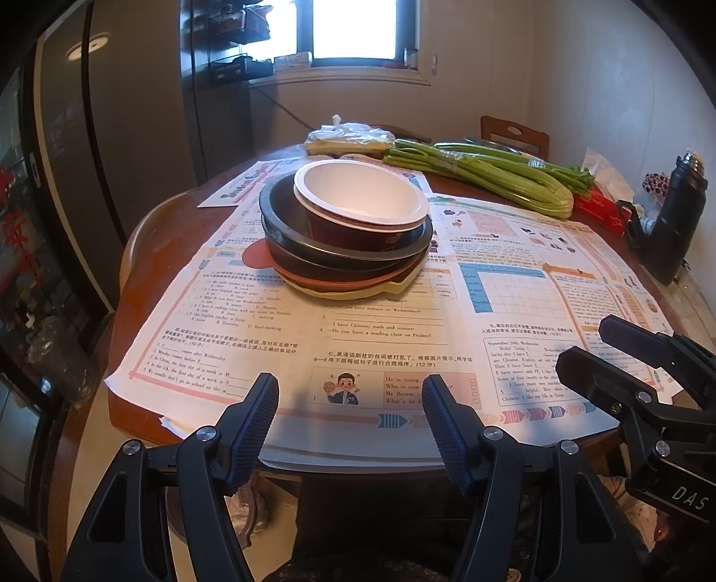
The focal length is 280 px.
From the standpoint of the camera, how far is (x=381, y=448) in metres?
0.14

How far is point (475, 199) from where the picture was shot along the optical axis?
41.0cm

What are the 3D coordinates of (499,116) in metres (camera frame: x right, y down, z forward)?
(0.820, -1.066, 1.116)

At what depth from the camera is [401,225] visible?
0.18m

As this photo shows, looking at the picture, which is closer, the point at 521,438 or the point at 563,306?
the point at 521,438

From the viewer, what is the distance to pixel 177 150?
66.4 centimetres

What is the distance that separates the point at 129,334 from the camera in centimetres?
18.9

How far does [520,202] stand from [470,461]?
50.6 centimetres

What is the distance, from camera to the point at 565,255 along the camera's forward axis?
0.30 m

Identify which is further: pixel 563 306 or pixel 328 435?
pixel 563 306

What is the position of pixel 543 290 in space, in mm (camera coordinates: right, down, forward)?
(199, -17, 239)

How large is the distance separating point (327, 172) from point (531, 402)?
248 mm

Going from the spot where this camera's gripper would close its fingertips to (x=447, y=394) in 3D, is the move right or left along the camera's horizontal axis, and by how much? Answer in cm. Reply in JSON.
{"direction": "right", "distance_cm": 3.7}

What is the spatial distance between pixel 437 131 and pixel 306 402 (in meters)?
1.53

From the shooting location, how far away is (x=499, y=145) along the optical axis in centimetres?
62.3

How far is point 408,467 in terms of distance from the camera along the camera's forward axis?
0.431 ft

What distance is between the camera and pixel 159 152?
2.147ft

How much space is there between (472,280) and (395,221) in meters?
0.12

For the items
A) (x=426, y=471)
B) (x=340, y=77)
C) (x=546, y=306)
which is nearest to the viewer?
(x=426, y=471)

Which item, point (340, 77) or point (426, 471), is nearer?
point (426, 471)

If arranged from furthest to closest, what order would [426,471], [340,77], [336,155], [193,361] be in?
[340,77]
[336,155]
[193,361]
[426,471]

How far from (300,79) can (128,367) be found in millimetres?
1460

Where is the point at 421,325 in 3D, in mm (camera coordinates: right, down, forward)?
(52, 14, 207)

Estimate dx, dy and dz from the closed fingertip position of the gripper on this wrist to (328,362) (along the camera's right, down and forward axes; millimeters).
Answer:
(-16, 3, 53)

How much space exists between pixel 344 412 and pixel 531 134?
5.111ft

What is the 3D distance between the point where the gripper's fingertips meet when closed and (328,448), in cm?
4.7

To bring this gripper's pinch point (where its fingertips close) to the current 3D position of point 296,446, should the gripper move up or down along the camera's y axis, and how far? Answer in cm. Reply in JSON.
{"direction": "down", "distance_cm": 4.4}
